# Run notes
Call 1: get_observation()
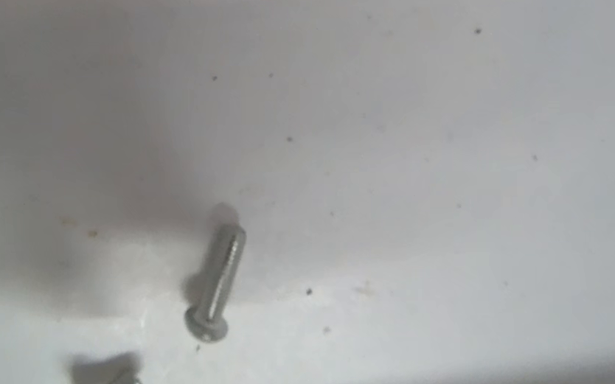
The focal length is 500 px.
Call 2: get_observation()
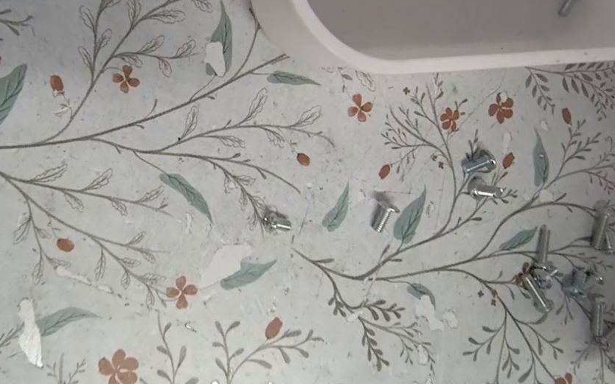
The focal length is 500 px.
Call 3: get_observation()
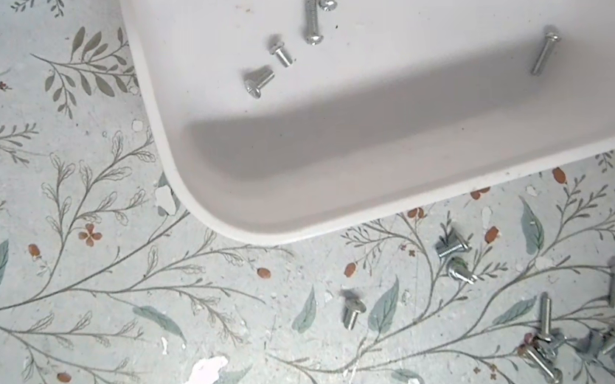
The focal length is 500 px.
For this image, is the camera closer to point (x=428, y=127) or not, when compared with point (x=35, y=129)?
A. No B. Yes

A.

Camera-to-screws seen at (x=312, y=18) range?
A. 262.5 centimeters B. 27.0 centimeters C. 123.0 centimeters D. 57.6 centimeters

B.

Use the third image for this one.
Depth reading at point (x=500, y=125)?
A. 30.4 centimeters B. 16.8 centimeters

A.

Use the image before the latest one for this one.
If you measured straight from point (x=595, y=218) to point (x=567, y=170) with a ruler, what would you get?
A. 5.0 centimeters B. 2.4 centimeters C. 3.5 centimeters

C.

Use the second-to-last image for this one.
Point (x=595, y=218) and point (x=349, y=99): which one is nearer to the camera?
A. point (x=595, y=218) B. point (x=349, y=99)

B.

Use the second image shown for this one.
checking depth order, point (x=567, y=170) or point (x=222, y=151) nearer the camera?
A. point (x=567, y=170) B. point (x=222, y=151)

B.

